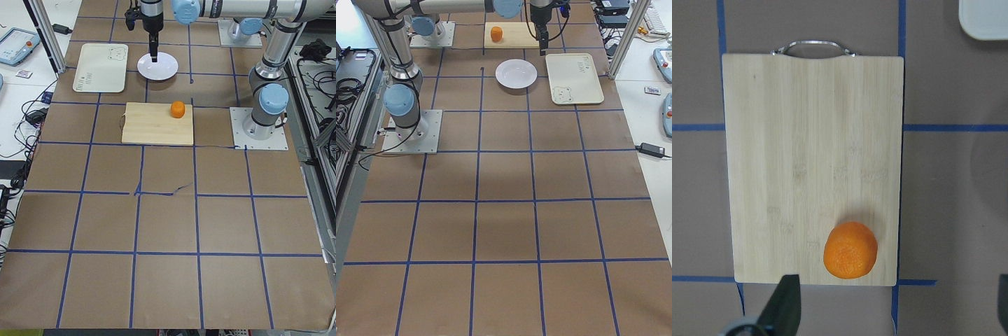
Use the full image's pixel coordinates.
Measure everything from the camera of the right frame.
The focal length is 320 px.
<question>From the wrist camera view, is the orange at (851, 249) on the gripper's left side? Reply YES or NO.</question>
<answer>YES</answer>
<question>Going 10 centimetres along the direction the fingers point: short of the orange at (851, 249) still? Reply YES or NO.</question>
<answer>YES</answer>
